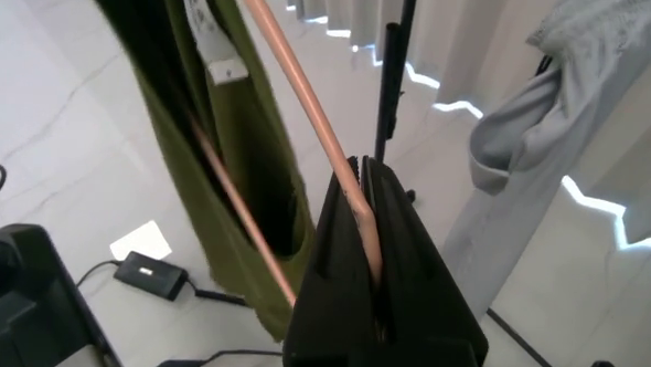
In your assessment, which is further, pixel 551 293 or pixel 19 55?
pixel 19 55

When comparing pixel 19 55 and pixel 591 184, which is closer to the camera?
pixel 591 184

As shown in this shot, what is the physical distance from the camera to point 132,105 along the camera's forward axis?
1542 millimetres

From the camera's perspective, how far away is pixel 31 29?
186.9 centimetres

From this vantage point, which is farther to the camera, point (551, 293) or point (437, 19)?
point (437, 19)

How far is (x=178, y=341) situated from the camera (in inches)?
40.53

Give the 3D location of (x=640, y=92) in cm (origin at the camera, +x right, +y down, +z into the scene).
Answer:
(82.6, -23.8, 89.6)

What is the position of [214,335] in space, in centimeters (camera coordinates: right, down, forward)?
(-32.3, 44.3, 104.0)

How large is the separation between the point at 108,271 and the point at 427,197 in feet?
3.600

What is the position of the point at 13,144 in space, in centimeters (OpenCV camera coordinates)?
(-125.9, -15.8, 142.6)

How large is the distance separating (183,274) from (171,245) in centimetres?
12.3

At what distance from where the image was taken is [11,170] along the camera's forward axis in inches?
53.84

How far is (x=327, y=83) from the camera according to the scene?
5.281 ft

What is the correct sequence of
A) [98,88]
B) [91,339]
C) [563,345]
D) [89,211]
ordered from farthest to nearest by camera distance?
[98,88] > [89,211] > [563,345] > [91,339]

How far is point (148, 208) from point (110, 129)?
1.483 feet

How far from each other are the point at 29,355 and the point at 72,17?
2190 millimetres

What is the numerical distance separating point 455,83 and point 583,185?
1.918ft

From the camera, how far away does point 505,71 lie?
1.201 meters

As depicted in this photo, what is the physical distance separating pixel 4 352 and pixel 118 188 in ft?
3.423

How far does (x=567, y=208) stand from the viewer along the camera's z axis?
1206mm

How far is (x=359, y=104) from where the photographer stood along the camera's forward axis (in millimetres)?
1531

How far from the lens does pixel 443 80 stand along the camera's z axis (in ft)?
4.626

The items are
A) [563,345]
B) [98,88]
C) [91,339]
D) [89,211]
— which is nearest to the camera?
[91,339]
